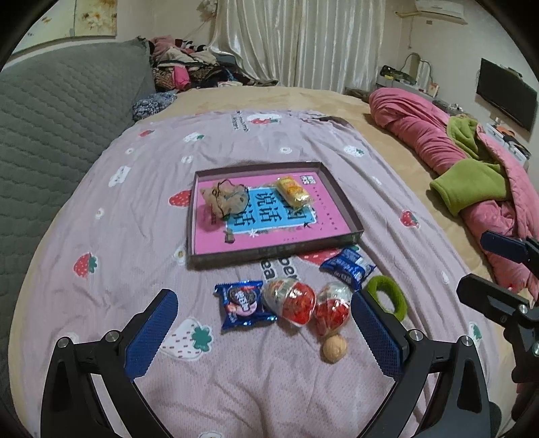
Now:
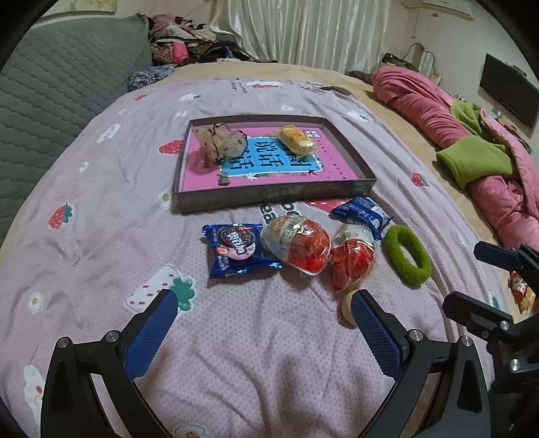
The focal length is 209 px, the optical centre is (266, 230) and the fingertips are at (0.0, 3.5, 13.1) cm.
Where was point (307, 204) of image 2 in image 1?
[301, 258]
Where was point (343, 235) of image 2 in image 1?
[325, 294]
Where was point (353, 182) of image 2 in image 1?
[343, 235]
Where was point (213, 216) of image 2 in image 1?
[222, 272]
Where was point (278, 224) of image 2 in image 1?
[274, 287]
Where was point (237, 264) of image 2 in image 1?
[243, 318]
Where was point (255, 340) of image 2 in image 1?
[258, 373]
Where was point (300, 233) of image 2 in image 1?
[290, 296]
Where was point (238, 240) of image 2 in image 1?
[243, 298]
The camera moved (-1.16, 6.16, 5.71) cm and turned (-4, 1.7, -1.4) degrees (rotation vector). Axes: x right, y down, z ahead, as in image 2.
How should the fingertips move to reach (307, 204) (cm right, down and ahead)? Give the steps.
Match in image 1: (301, 258)
Lens distortion: small
With the camera's turn undone = (301, 258) rotated by (4, -1.7, 1.4) degrees = (294, 244)
Parallax in y = 244 − 204 = 40 px
Pixels from centre = 244 − 230 = 14 px
Depth = (focal length × move down − pixels from centre × move ahead) / parallax = (209 × 6.16 − 14 × 5.71) / 40 = (1287.44 − 79.94) / 40 = 1207.5 / 40 = 30.2 cm
Right of the camera ≈ 6.0 cm
Down from the camera ≈ -4.0 cm
From the fingertips = (right, down, depth) − fingertips = (6.0, -4.0, 30.2) − (0.0, 3.5, 13.1) = (6.0, -7.5, 17.1) cm
Would closing now pinch that exact spot? no
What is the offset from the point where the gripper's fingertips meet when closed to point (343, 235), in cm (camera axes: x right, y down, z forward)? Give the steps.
Match in image 1: (325, 294)
Lens distortion: too large to triangulate
Depth by eye ≈ 20.1 cm
Right of the camera ≈ 7.8 cm
Down from the camera ≈ 0.5 cm
From the fingertips = (right, down, depth) − fingertips = (7.8, 0.5, 20.1) − (0.0, 3.5, 13.1) = (7.8, -3.0, 7.0) cm
Would closing now pinch that exact spot? no
